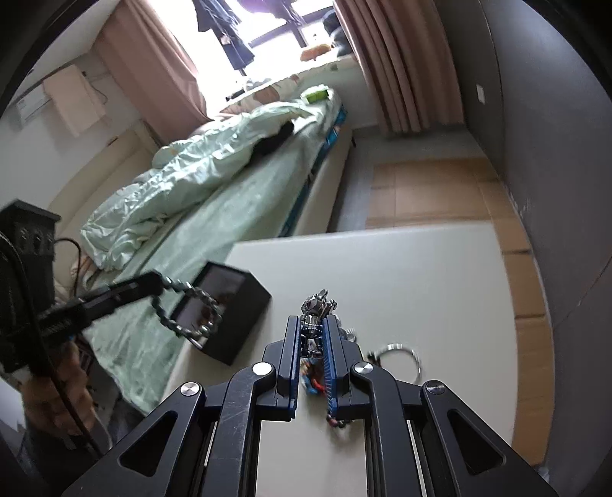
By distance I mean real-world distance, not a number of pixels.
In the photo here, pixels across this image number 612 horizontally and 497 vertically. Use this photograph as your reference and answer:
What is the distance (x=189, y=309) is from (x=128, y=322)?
293mm

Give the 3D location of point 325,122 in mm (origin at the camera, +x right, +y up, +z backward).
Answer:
(73, 635, -922)

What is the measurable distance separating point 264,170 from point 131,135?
2.189 meters

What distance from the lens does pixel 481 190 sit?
0.789 m

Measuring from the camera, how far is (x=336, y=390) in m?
0.066

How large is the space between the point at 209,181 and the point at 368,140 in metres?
1.240

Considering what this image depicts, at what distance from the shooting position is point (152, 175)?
115.8 centimetres

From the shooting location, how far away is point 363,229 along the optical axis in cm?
94.1

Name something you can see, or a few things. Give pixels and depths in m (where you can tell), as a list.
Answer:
- box (245, 306): 0.277 m
- silver metal charm (318, 306)
- dark bracelet (191, 312)

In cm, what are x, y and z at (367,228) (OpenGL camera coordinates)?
(23.9, 14.7, -94.1)

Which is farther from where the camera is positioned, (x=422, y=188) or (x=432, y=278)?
(x=422, y=188)

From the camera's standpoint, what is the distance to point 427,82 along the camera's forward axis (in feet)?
3.092

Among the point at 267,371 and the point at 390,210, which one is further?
the point at 390,210

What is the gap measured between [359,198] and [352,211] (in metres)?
0.097

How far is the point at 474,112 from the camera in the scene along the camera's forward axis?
847 millimetres

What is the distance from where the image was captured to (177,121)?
156.0 centimetres

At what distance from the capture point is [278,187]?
58.9cm

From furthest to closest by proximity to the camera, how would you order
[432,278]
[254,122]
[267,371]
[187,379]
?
1. [254,122]
2. [187,379]
3. [432,278]
4. [267,371]
